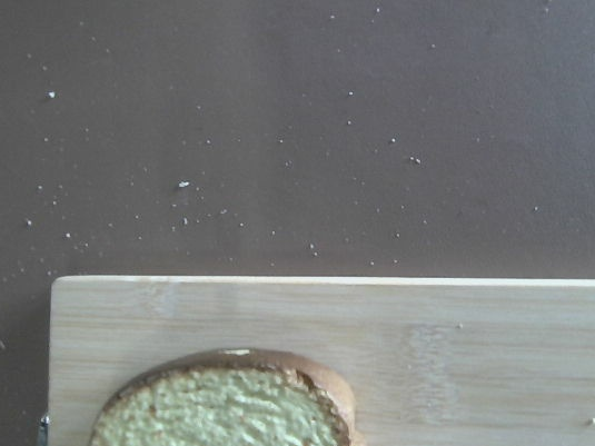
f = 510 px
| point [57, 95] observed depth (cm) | 25.1 |
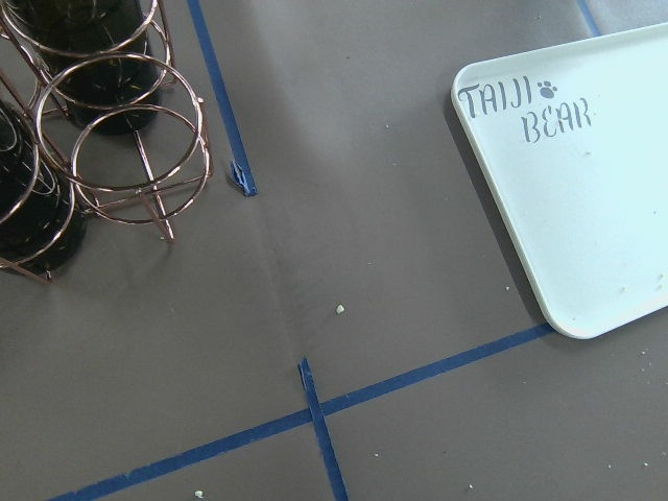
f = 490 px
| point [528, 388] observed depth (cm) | 39.8 |
